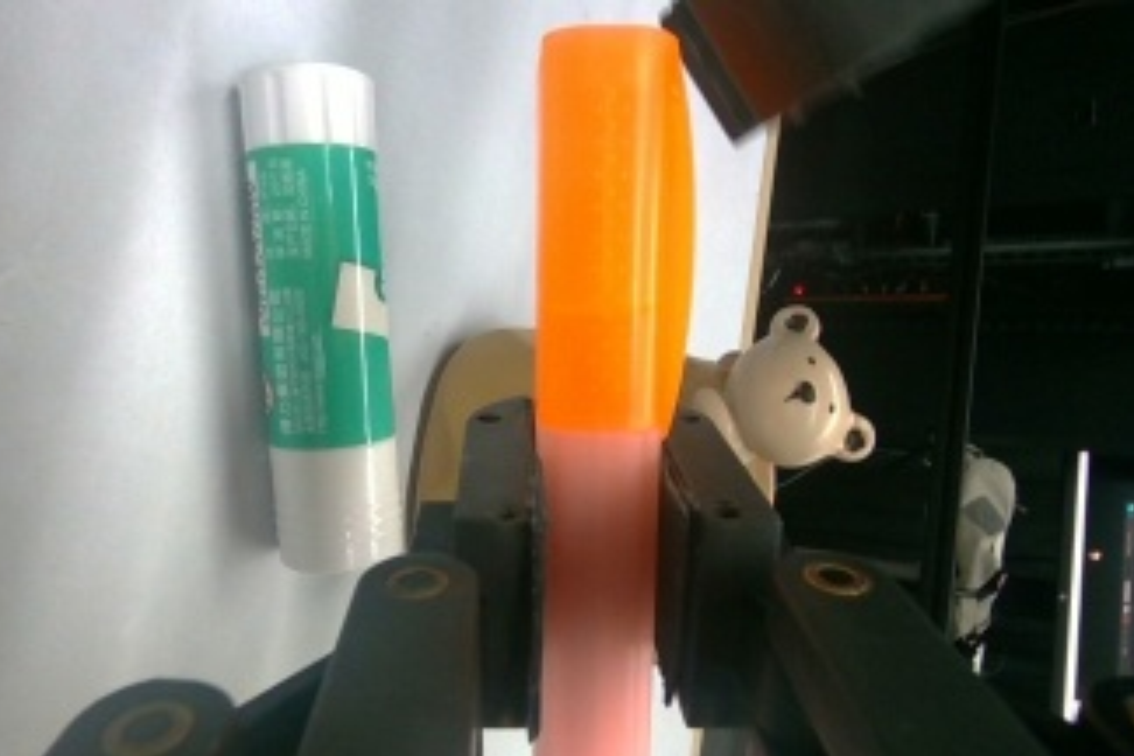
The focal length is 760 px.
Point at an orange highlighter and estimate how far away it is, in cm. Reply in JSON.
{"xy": [614, 106], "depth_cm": 7.5}
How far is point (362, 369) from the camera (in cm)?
14.5
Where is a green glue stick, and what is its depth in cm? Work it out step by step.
Location: (302, 99)
Endpoints: (304, 64), (344, 569)
Size in pixels = √((344 − 304)² + (569 − 64)²) = 507 px
Real size ≈ 9.3 cm
Distance = focal length × real size / size in pixels = 760 × 9.3 / 507 = 13.9 cm
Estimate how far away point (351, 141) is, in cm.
13.9
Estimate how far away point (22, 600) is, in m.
0.12
